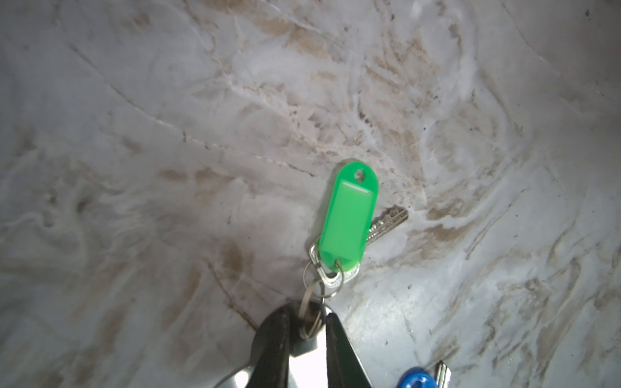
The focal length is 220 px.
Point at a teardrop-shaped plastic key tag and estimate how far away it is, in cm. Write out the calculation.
Location: (356, 188)
Edges: (327, 211), (370, 222)
Apparent size = sqrt((370 - 327)^2 + (222 - 211)^2) = 44 px
True size ≈ 2.2 cm
Depth = focal length * true size / apparent size = 220 * 2.2 / 44 = 11.0 cm
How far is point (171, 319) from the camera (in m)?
0.09
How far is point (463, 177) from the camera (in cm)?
11.8
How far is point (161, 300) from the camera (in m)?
0.09
